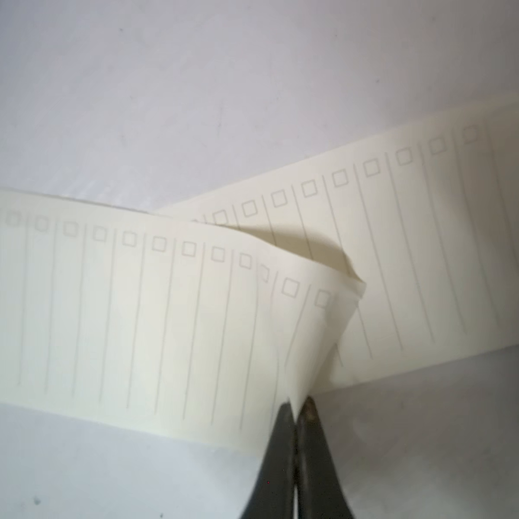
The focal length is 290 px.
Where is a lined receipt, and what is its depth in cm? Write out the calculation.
Pixel: (158, 325)
Edges: (139, 429), (177, 220)
Apparent size = √((177 - 139)² + (429 - 220)²) = 212 px
True size ≈ 6.8 cm
Distance from the camera = focal length · true size / apparent size = 290 · 6.8 / 212 = 9.3 cm
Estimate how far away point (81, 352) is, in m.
0.099
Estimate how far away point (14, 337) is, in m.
0.099
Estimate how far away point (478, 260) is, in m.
0.092
